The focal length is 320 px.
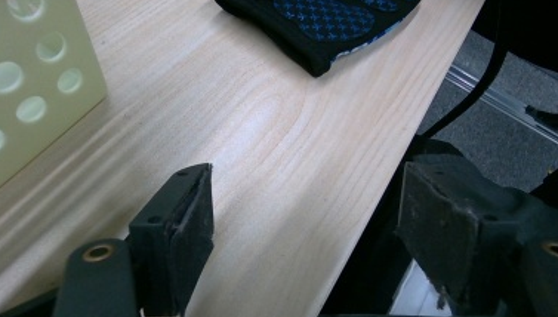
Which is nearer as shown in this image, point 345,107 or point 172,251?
point 172,251

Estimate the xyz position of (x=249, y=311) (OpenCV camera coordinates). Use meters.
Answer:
(-0.010, 0.052, 0.108)

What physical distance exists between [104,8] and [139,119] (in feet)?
0.220

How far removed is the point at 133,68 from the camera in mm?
144

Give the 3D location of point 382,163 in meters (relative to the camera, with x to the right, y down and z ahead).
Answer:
(0.047, 0.002, 0.145)

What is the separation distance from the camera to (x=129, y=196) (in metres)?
0.118

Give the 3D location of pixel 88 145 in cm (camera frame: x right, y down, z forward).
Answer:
(-7.3, -0.5, 12.4)

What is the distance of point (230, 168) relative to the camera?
13.1cm

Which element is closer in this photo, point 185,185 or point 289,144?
point 185,185

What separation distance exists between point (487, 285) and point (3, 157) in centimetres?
14.1

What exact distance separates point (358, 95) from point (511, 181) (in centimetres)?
98.6

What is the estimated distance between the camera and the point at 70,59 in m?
0.104

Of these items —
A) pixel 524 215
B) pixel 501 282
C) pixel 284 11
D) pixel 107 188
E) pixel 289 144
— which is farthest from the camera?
pixel 524 215

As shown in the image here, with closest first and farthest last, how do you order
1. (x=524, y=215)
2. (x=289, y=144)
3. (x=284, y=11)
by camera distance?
1. (x=289, y=144)
2. (x=284, y=11)
3. (x=524, y=215)

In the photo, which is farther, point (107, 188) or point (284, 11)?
point (284, 11)

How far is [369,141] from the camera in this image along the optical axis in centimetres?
14.9

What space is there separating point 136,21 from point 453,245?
162 mm

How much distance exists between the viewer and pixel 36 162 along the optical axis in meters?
0.117

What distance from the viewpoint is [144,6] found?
0.162 metres

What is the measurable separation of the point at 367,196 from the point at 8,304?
0.129 m

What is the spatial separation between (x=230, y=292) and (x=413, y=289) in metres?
0.140

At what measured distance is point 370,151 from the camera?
0.147 meters

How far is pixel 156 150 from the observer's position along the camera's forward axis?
128 millimetres
